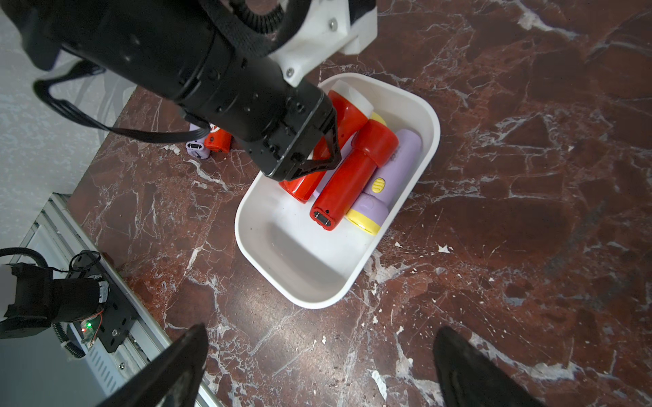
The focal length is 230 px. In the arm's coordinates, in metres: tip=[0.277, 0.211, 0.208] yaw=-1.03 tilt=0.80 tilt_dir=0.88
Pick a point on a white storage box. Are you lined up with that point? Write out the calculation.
White storage box: pixel (311, 262)
Spot straight below the gripper: (372, 296)
Error right in the image ≈ -0.079 m
Error up in the image ≈ 0.038 m
Image right, in the arm's axes = (cos(yaw), sin(yaw)) = (cos(-1.03), sin(-1.03)) = (0.515, -0.857)
Image up, in the arm's axes = (-sin(yaw), cos(yaw)) = (0.857, 0.515)
Move = error right × image right + error up × image up = -0.079 × (0.515, -0.857) + 0.038 × (0.857, 0.515) = (-0.008, 0.087) m
New position = tip + move = (0.277, 0.211) + (-0.008, 0.087) = (0.269, 0.298) m
Length of the move = √((-0.008)² + 0.087²) = 0.087 m
Lined up (within 0.02 m)? 0.087 ≥ 0.02, so no
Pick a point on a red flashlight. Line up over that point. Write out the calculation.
Red flashlight: pixel (374, 143)
Spot straight below the gripper: (372, 296)
Error right in the image ≈ 0.018 m
Error up in the image ≈ 0.150 m
Image right, in the arm's axes = (cos(yaw), sin(yaw)) = (cos(-1.03), sin(-1.03)) = (0.515, -0.857)
Image up, in the arm's axes = (-sin(yaw), cos(yaw)) = (0.857, 0.515)
Move = error right × image right + error up × image up = 0.018 × (0.515, -0.857) + 0.150 × (0.857, 0.515) = (0.138, 0.062) m
New position = tip + move = (0.277, 0.211) + (0.138, 0.062) = (0.415, 0.273) m
Length of the move = √(0.138² + 0.062²) = 0.151 m
Lined up before moving (within 0.02 m)? 0.151 ≥ 0.02, so no
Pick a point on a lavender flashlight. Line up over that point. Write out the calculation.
Lavender flashlight: pixel (367, 214)
Spot straight below the gripper: (372, 296)
Error right in the image ≈ 0.004 m
Error up in the image ≈ 0.085 m
Image right, in the arm's axes = (cos(yaw), sin(yaw)) = (cos(-1.03), sin(-1.03)) = (0.515, -0.857)
Image up, in the arm's axes = (-sin(yaw), cos(yaw)) = (0.857, 0.515)
Move = error right × image right + error up × image up = 0.004 × (0.515, -0.857) + 0.085 × (0.857, 0.515) = (0.075, 0.040) m
New position = tip + move = (0.277, 0.211) + (0.075, 0.040) = (0.352, 0.251) m
Length of the move = √(0.075² + 0.040²) = 0.085 m
Lined up before moving (within 0.02 m)? 0.085 ≥ 0.02, so no
